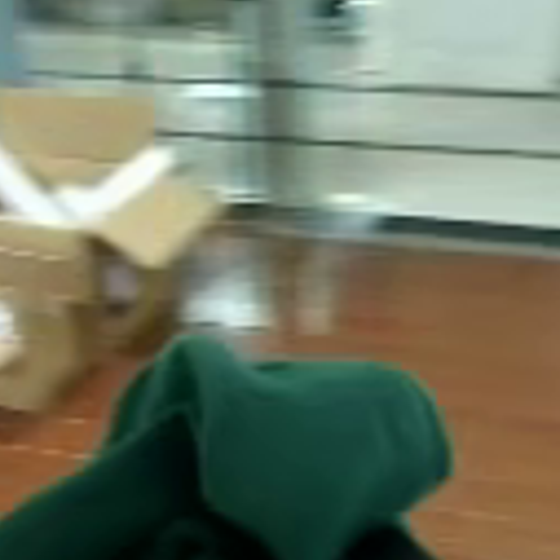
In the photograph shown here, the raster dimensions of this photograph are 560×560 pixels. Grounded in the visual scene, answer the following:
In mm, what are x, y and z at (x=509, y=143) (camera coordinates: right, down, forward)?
(292, -174, 1288)

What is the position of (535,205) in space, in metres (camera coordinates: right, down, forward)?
(0.339, -0.099, 1.336)

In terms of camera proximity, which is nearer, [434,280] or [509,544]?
[509,544]

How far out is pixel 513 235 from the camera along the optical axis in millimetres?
1357

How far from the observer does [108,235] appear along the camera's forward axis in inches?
46.09

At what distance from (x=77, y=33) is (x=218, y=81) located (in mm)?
192

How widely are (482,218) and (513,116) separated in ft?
0.493

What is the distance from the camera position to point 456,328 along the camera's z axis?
4.084ft

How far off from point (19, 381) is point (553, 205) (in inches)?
28.08

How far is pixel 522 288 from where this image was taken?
132.0 centimetres

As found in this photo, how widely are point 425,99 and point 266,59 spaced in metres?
0.207

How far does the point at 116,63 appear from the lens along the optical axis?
1337mm

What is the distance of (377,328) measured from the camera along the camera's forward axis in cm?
125.1

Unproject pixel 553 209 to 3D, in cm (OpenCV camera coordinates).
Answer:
(36.1, -9.3, 133.3)

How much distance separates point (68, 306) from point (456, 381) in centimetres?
46.0

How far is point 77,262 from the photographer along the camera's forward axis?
3.791 ft

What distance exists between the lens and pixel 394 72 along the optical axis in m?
1.268

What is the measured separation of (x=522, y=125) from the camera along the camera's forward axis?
127.4 centimetres

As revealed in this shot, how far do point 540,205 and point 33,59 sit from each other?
0.695 meters
